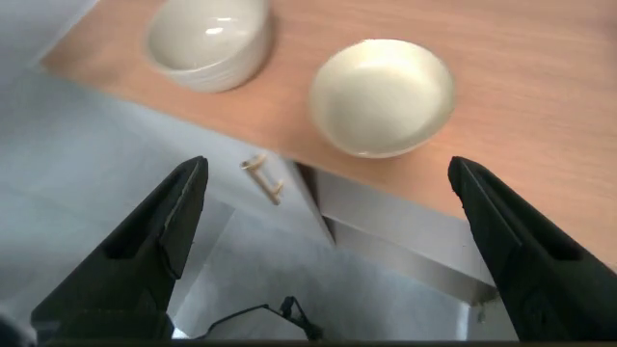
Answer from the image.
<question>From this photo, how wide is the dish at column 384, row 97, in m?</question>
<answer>0.134 m</answer>
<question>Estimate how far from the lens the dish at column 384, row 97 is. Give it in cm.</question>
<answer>30.4 cm</answer>
